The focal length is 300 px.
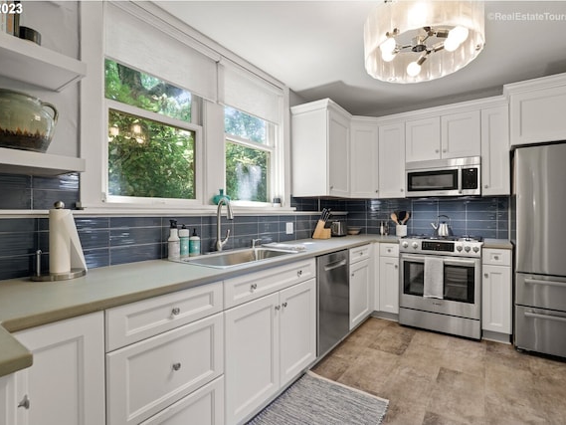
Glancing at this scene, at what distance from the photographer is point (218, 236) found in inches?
88.3

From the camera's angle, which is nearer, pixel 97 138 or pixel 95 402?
pixel 95 402

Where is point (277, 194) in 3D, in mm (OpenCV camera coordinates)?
(-57, -189, 3135)

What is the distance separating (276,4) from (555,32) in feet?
6.73

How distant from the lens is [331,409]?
1817mm

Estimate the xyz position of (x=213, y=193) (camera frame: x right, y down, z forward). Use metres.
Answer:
(-0.54, -0.15, 2.37)

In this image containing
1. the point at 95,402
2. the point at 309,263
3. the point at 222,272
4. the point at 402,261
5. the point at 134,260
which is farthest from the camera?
the point at 402,261

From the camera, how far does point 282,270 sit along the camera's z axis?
193 cm

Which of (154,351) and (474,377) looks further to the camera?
(474,377)

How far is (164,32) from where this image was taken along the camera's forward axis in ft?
6.68

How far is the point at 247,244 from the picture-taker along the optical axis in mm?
2601

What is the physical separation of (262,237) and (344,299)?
933mm

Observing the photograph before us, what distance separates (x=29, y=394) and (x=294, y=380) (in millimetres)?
1601

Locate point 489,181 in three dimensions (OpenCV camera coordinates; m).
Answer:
(2.11, -0.31, 2.92)

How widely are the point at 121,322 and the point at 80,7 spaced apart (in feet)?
5.39

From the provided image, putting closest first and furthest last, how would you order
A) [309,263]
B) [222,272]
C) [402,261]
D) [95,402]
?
[95,402], [222,272], [309,263], [402,261]

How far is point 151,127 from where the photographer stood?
2070mm

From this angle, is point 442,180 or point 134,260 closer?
point 134,260

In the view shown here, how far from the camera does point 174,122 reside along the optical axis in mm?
2144

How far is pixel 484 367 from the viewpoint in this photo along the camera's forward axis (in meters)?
2.24

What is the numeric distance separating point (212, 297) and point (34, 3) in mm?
1655

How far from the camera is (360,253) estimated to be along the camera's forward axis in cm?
297

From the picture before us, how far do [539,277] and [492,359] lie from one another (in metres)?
0.79
